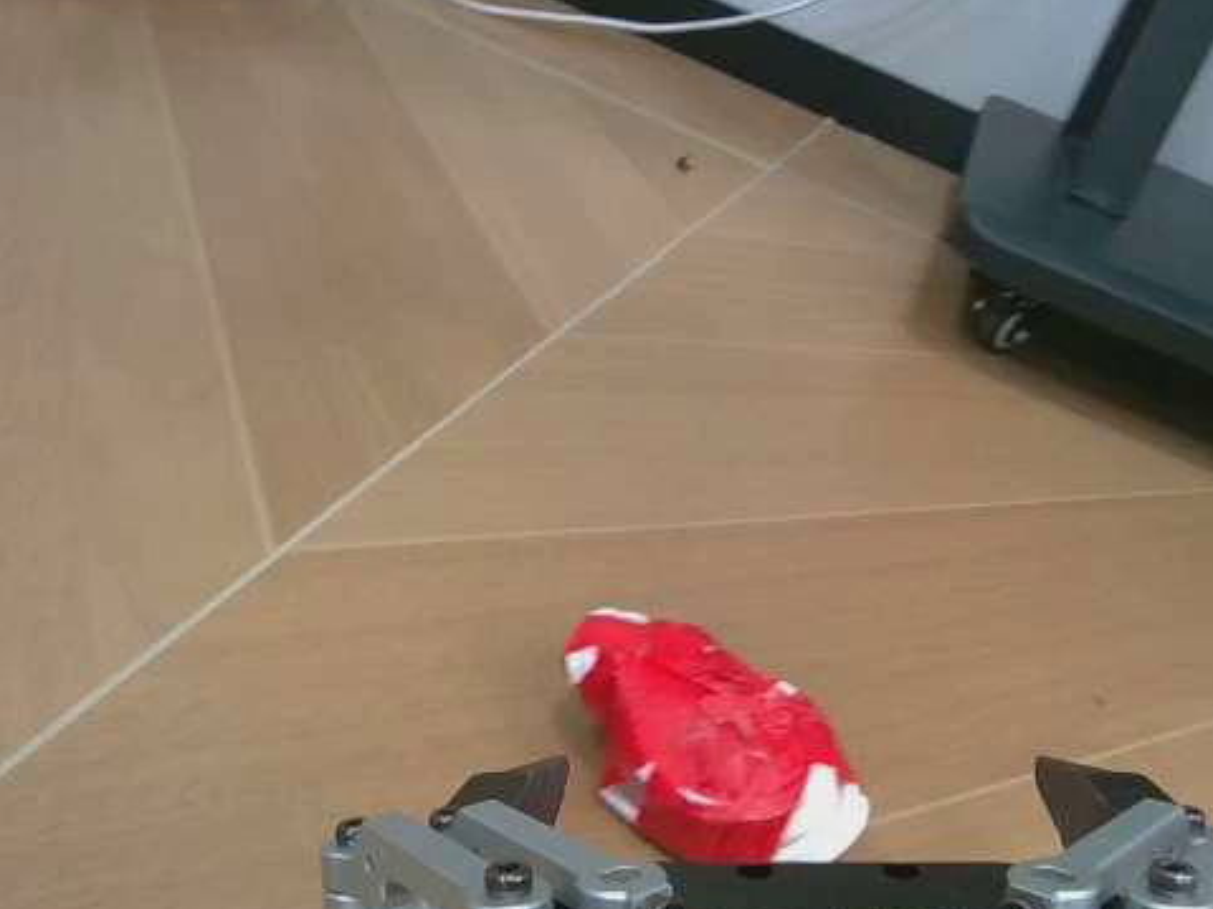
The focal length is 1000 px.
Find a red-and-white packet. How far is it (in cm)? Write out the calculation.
Location: (712, 763)
Edges: (565, 668), (852, 844)
Span in pixels = sqrt((852 - 565)**2 + (844 - 668)**2) = 337 px
Physical span ~ 8.9 cm
Distance from the camera = focal length * physical span / span in pixels = 1000 * 8.9 / 337 = 26.4 cm
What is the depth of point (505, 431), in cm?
39.1
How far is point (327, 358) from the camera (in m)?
0.388
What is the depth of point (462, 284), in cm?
47.2
